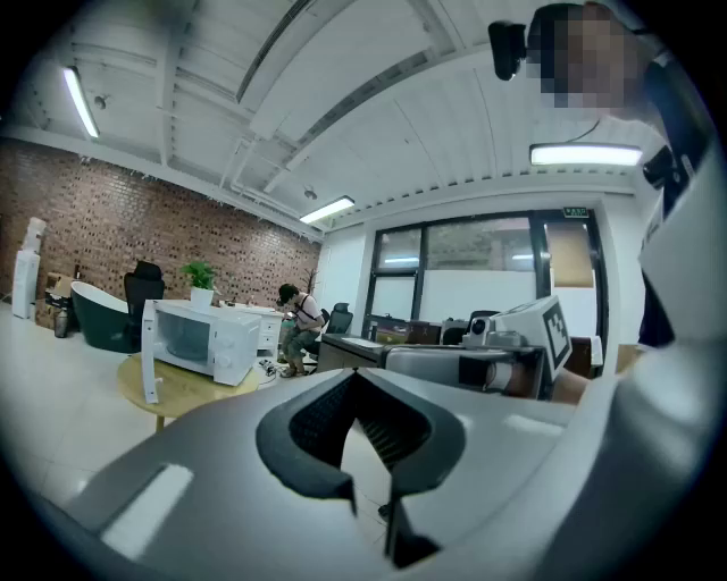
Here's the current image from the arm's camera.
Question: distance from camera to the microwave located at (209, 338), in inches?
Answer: Somewhere near 19.8 in.

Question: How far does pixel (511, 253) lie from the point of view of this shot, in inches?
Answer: Depth: 72.4 in.

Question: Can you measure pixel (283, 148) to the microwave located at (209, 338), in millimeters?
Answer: They're about 2411 mm apart.

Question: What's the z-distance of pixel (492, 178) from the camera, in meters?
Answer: Roughly 1.710 m from the viewpoint.

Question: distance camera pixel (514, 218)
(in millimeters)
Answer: That's 1834 mm.

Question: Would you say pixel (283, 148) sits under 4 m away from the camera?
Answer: yes

